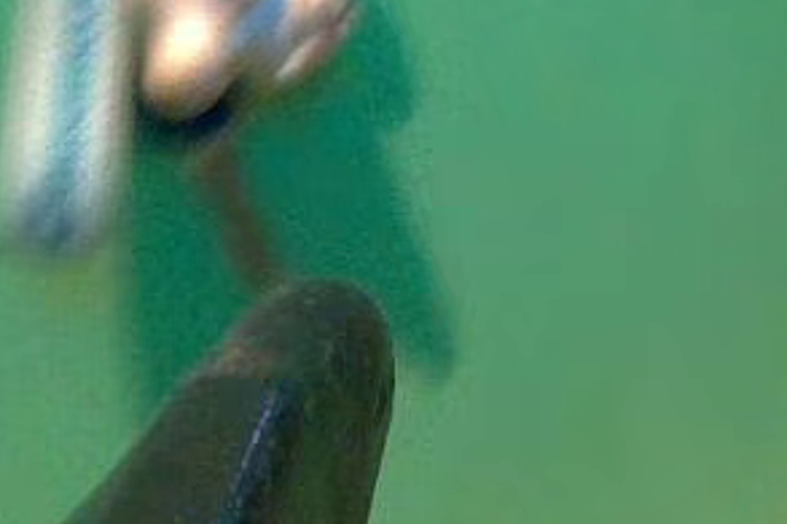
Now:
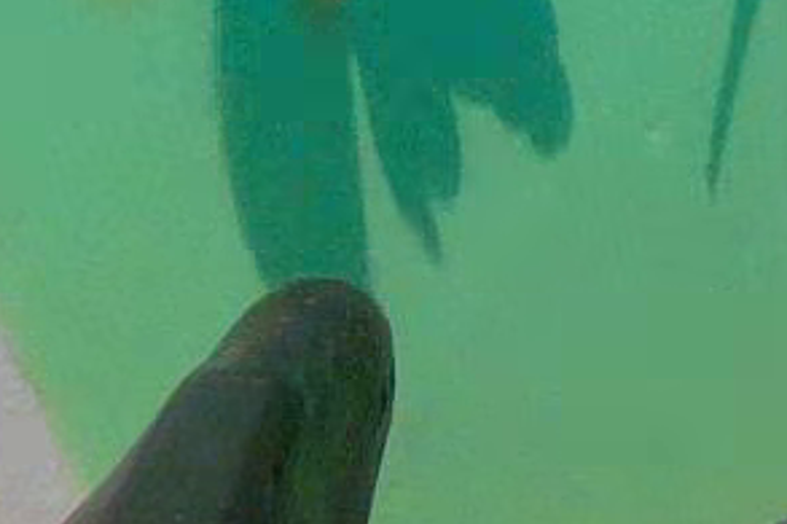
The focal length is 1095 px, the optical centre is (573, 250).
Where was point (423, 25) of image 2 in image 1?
hidden
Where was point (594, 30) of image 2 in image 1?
[478, 279]
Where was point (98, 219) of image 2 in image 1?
out of view
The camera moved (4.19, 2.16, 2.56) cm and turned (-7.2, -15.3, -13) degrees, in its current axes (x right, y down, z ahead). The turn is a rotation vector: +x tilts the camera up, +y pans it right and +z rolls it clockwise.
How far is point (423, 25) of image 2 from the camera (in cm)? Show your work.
Same point in image 1: hidden, so can't triangulate
Estimated depth: about 20.2 cm
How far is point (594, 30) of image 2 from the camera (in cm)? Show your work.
Same point in image 1: (478, 279)
Lens distortion: small
Without the rotation = (478, 279) rotated by (7.2, 15.3, 13) degrees = (783, 152)
Shift in x = 783 - 594 = 189 px
Pixels from centre = 783 - 573 = 210 px
Depth = (focal length * move right - pixels from centre * move ahead) / shift = (1095 * 4.19 - 210 * 2.56) / 189 = (4588.05 - 537.6) / 189 = 4050.45 / 189 = 21.4 cm
